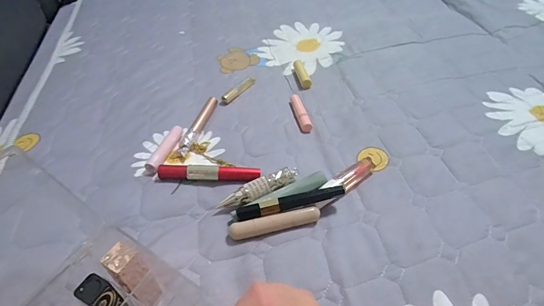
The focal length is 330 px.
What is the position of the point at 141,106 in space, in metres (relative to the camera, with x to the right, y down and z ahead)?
(-0.209, -0.074, 0.536)

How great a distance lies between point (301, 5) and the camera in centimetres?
80.8

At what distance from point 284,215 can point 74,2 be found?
2.703 ft

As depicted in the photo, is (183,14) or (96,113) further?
(183,14)

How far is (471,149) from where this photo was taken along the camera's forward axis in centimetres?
46.3

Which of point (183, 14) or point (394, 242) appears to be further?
point (183, 14)

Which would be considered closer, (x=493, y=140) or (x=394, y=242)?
(x=394, y=242)

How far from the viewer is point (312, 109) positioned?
54.0 centimetres

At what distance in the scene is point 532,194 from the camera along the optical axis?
409 mm

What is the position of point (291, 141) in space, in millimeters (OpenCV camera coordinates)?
(28, -18, 487)

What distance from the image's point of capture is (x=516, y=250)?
1.179 ft

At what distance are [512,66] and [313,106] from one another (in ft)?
1.25

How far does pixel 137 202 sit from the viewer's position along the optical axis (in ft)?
1.33

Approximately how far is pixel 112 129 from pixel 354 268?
0.39 m

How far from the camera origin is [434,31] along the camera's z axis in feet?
2.40

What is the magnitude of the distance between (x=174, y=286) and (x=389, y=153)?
322 millimetres

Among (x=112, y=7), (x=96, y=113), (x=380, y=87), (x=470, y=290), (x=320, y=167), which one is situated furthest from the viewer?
(x=112, y=7)

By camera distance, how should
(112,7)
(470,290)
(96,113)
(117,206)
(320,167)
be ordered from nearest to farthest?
(470,290) < (117,206) < (320,167) < (96,113) < (112,7)

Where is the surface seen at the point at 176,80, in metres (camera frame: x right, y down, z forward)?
(-0.167, -0.127, 0.586)

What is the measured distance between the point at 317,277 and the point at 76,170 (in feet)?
1.09

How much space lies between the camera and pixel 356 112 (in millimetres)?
534

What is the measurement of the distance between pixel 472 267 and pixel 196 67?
52.0 cm

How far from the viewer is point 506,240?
0.37m
